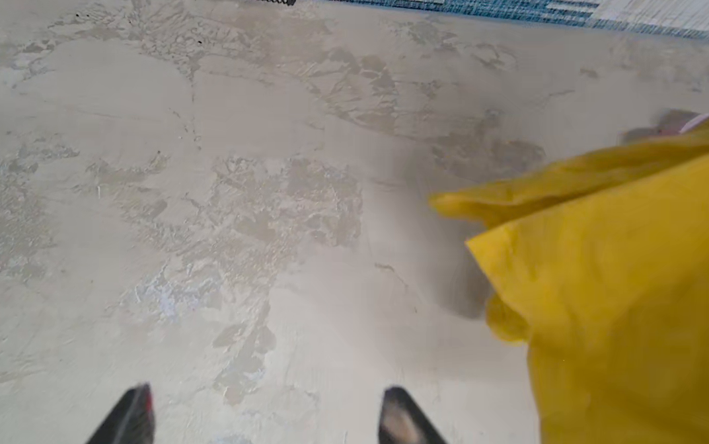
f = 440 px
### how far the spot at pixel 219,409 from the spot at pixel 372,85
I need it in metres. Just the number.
0.338

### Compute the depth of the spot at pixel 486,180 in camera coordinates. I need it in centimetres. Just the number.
48.5

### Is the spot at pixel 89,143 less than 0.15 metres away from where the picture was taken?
no

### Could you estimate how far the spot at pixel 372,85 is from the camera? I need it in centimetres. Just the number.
49.6

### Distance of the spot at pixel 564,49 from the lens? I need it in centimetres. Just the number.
60.6

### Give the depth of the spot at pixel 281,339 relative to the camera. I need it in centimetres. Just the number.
36.2

